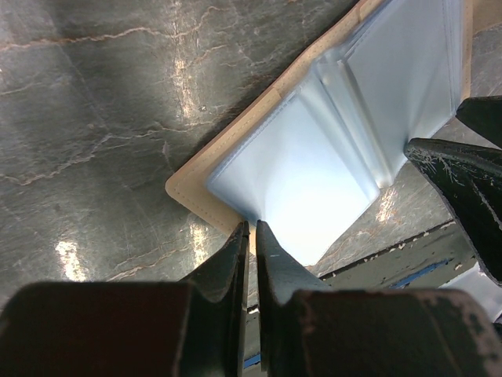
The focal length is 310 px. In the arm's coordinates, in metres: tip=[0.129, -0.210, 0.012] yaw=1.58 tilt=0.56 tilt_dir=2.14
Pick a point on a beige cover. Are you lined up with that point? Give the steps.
Beige cover: at (185, 186)
Spot straight below the gripper: (250, 229)
Gap right in the image ≈ -0.028 m
Gap up in the image ≈ 0.031 m
Image right, in the arm's axes = (cos(yaw), sin(yaw)) = (cos(1.58), sin(1.58)) = (-0.009, 1.000)
Image up, in the arm's axes = (-sin(yaw), cos(yaw)) = (-1.000, -0.009)
Move = gap right · image right + gap up · image up = -0.028 · (-0.009, 1.000) + 0.031 · (-1.000, -0.009) = (-0.031, -0.028) m
New position = tip + move = (0.129, -0.210) + (-0.031, -0.028) = (0.098, -0.238) m
Length of the move = √((-0.031)² + (-0.028)²) = 0.042 m
Lined up (within 0.02 m)? 0.042 ≥ 0.02, so no
